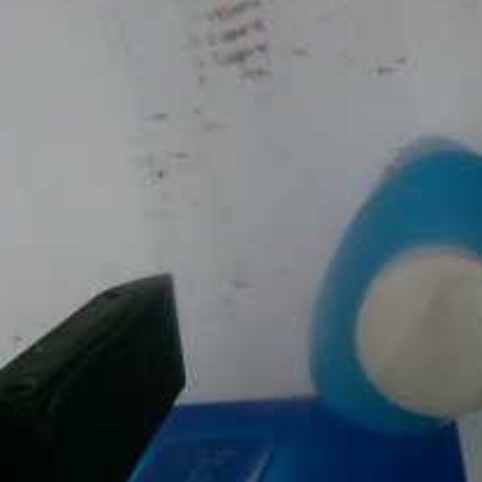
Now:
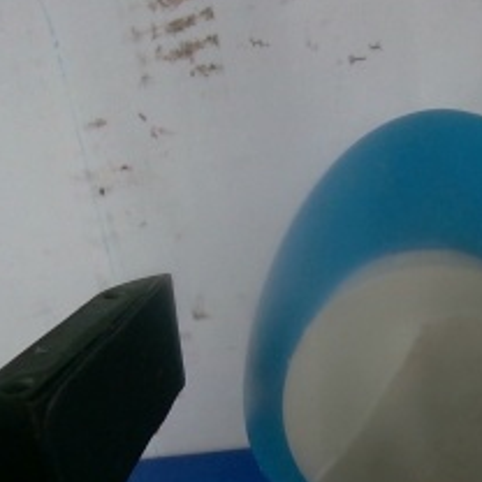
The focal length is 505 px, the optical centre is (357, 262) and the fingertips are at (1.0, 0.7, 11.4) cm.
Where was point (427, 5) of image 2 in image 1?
[446, 27]
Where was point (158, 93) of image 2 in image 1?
[213, 93]
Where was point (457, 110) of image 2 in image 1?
[467, 119]
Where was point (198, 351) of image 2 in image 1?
[236, 315]
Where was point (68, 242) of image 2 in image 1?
[130, 216]
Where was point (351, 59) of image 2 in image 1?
[379, 70]
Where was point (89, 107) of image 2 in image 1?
[152, 102]
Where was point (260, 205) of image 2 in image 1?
[296, 191]
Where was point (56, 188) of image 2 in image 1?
[121, 170]
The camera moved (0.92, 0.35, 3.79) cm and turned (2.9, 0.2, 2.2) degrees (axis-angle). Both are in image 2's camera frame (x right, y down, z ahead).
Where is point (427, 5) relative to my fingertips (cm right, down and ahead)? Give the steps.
In image 1: (446, 27)
Lens distortion: small
Corrected for the turn = (446, 27) rotated by (-2.9, -0.2, -2.2) degrees = (434, 54)
Parallax in y = 54 − 5 = 49 px
Pixels from centre = 54 − 262 = -208 px
Depth = (focal length × move down − pixels from centre × move ahead) / parallax = (505 × 0.35 − (-208) × 3.79) / 49 = (176.75 − (-788.32)) / 49 = 965.07 / 49 = 19.7 cm
Right of the camera = (x − centre x) × depth / focal length = (427 − 357) × 19.7 / 505 = 2.7 cm
Down from the camera = (y − centre y) × depth / focal length = (5 − 262) × 19.7 / 505 = -10.0 cm
Offset = (right, down, depth) − fingertips = (2.7, -10.0, 19.7) − (1.0, 0.7, 11.4) = (1.7, -10.7, 8.3) cm
Between the fingers? no
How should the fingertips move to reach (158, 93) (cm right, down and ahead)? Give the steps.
In image 1: (213, 93)
Lens distortion: small
Corrected for the turn = (213, 93) rotated by (-2.9, -0.2, -2.2) degrees = (207, 126)
Parallax in x = 207 − 158 = 49 px
Pixels from centre = 207 − 357 = -150 px
Depth = (focal length × move right − pixels from centre × move ahead) / parallax = (505 × 0.92 − (-150) × 3.79) / 49 = (464.6 − (-568.5)) / 49 = 1033.1 / 49 = 21.1 cm
Right of the camera = (x − centre x) × depth / focal length = (158 − 357) × 21.1 / 505 = -8.3 cm
Down from the camera = (y − centre y) × depth / focal length = (93 − 262) × 21.1 / 505 = -7.1 cm
Offset = (right, down, depth) − fingertips = (-8.3, -7.1, 21.1) − (1.0, 0.7, 11.4) = (-9.3, -7.8, 9.7) cm
Between the fingers? no
